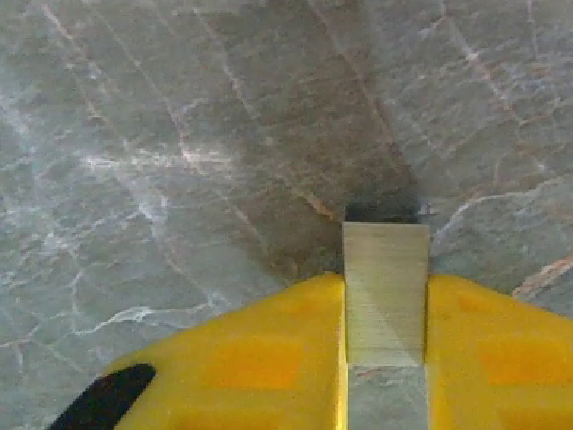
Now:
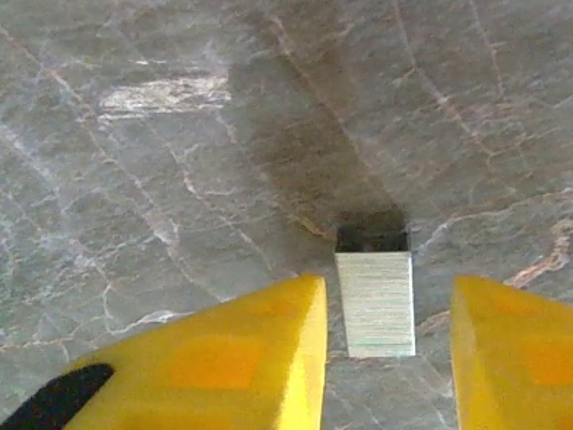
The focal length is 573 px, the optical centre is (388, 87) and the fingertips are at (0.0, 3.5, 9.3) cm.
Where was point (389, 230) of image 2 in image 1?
[403, 211]
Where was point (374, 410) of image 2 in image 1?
out of view
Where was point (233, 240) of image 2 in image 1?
[227, 219]
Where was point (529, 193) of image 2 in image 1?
[560, 171]
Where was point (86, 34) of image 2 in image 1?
out of view
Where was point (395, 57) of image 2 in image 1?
[424, 4]
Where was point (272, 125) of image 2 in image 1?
[283, 79]
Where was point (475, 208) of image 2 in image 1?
[500, 187]
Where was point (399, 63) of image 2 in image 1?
[428, 11]
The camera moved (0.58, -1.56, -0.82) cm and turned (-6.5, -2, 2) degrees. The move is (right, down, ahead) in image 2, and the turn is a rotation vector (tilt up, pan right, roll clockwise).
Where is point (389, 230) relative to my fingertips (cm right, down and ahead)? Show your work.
Match in image 1: (403, 211)
Lens distortion: small
Corrected for the turn = (403, 211) rotated by (6.5, 2, -2) degrees = (426, 144)
Disparity in y = 144 - 230 = -86 px
Pixels from centre = 144 - 87 = 57 px
Depth = (focal length * move down - pixels from centre * move ahead) / disparity = (573 * (-1.56) - 57 * (-0.82)) / (-86) = (-893.88 - (-46.74)) / (-86) = -847.14 / (-86) = 9.9 cm
Right of the camera = (x - centre x) * depth / focal length = (389 - 388) * 9.9 / 573 = 0.0 cm
Down from the camera = (y - centre y) * depth / focal length = (230 - 87) * 9.9 / 573 = 2.5 cm
Offset = (right, down, depth) - fingertips = (0.0, 2.5, 9.9) - (0.0, 3.5, 9.3) = (0.0, -1.0, 0.6) cm
Between the fingers? maybe
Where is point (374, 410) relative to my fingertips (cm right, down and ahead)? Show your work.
Match in image 1: out of view, so can't triangulate
Estimated depth: about 12.1 cm
Right of the camera = (x - centre x) * depth / focal length = (374 - 388) * 12.1 / 573 = -0.3 cm
Down from the camera = (y - centre y) * depth / focal length = (410 - 87) * 12.1 / 573 = 6.8 cm
Offset = (right, down, depth) - fingertips = (-0.3, 6.8, 12.1) - (0.0, 3.5, 9.3) = (-0.3, 3.3, 2.8) cm
Between the fingers? no
